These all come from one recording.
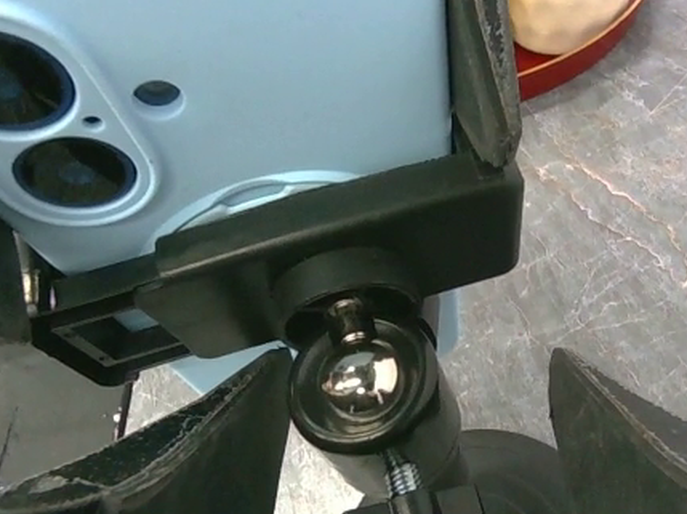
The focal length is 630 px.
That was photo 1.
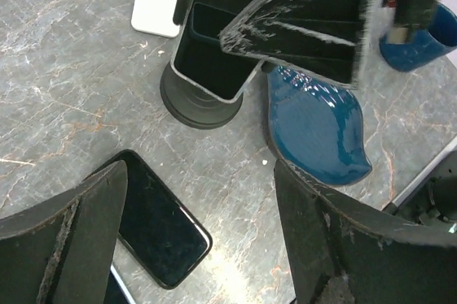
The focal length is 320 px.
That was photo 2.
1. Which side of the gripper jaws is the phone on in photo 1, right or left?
left
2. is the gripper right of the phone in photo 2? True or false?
true
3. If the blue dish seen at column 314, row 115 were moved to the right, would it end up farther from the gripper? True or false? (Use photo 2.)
true
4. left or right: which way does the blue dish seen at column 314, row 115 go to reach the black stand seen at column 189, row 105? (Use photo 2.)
left
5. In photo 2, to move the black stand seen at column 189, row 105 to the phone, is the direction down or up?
down
